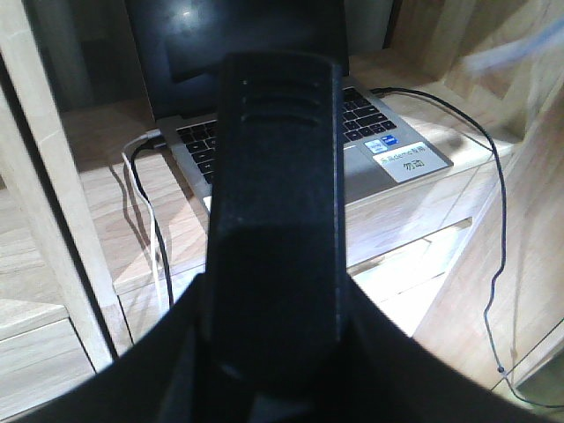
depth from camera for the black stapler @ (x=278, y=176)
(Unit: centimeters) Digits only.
9.9
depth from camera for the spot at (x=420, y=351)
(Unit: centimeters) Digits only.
8.4
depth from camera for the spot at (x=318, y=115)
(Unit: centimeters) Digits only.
10.2
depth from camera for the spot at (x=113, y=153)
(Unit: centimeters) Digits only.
52.8
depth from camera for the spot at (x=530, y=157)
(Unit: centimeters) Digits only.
62.9
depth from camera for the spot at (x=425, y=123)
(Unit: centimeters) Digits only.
61.5
